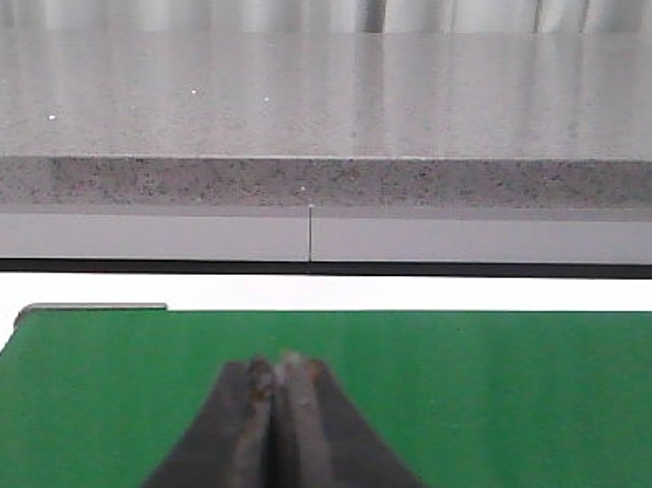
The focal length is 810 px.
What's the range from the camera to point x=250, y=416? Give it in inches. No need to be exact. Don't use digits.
Four inches.
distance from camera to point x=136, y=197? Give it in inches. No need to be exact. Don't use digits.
Twenty-four inches.
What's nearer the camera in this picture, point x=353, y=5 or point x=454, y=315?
Point x=454, y=315.
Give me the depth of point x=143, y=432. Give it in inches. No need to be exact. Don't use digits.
Thirteen inches.
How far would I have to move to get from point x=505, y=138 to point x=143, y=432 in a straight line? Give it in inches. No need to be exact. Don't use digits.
Sixteen inches.
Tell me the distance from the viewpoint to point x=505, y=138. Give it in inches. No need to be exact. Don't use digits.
Twenty-five inches.
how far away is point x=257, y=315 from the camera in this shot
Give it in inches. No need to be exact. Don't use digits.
Seventeen inches.
